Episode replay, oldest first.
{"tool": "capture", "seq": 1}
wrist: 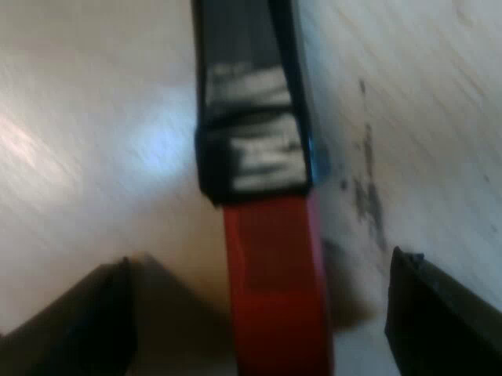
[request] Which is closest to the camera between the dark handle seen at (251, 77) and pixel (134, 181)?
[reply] I'd say the dark handle seen at (251, 77).
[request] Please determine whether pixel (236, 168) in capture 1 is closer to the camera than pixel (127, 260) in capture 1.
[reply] yes
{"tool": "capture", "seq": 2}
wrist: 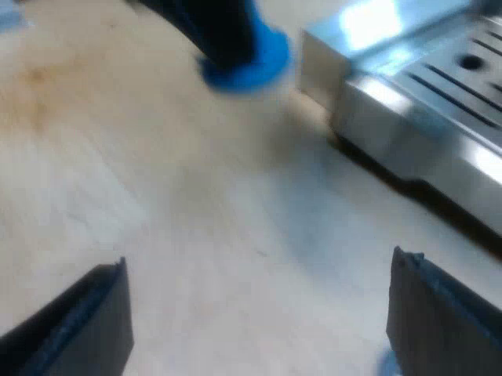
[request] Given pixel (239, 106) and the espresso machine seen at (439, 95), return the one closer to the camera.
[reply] The espresso machine seen at (439, 95) is closer.
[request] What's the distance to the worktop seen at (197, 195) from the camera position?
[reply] Depth: 309 millimetres.
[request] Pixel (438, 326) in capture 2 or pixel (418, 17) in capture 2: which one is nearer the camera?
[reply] Pixel (438, 326) in capture 2 is in front.
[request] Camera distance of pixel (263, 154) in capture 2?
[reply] The depth is 333 millimetres.
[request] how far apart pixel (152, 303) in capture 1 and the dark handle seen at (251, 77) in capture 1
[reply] They're about 63 millimetres apart.
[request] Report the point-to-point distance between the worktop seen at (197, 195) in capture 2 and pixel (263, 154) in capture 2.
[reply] Roughly 57 millimetres.
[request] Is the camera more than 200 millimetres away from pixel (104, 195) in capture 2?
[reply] yes
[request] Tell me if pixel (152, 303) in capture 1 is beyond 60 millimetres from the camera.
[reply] yes
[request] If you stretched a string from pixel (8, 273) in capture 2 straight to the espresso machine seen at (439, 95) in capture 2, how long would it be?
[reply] Close to 270 millimetres.
